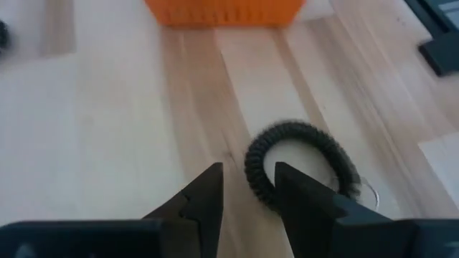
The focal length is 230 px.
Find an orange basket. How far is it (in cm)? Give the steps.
Pixel: (177, 13)
Edges: (153, 13), (295, 13)
Span in pixels = 295 - 153 = 142 px
Real span: about 9.0 cm
Distance from the camera = focal length * real span / span in pixels = 230 * 9.0 / 142 = 14.6 cm
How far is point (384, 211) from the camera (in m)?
0.115
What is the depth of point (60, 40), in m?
0.154
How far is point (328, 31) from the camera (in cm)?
16.1
